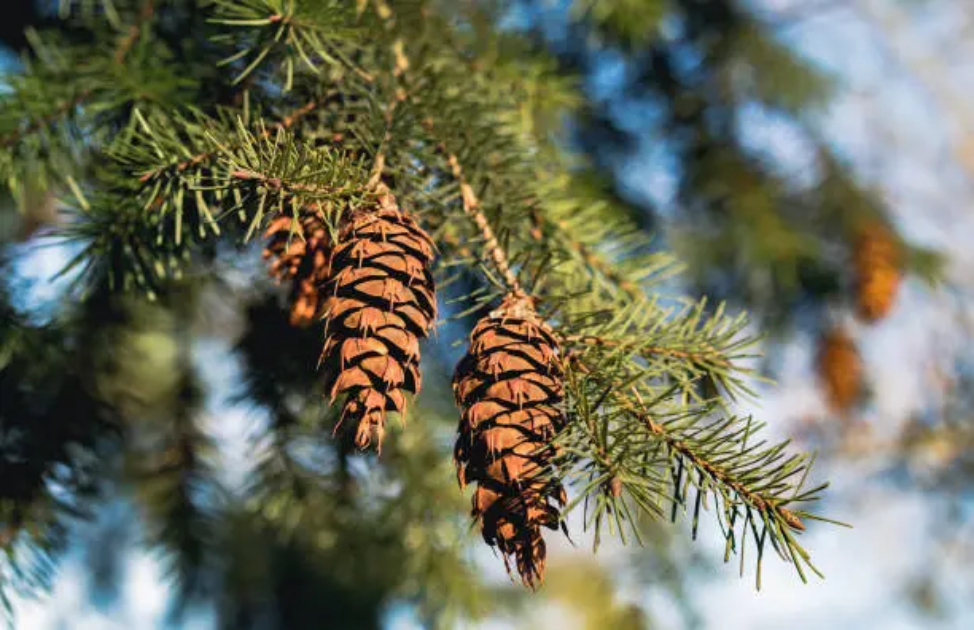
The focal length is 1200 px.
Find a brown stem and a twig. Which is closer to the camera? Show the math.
Brown stem: at (479, 218), depth: about 32.9 cm
Twig: at (702, 462), depth: about 27.4 cm
Depths: 27.4 < 32.9
Answer: twig
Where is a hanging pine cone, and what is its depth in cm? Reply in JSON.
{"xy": [511, 433], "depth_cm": 26.9}
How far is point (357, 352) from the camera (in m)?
0.266
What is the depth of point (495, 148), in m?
0.357
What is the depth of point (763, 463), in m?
0.270
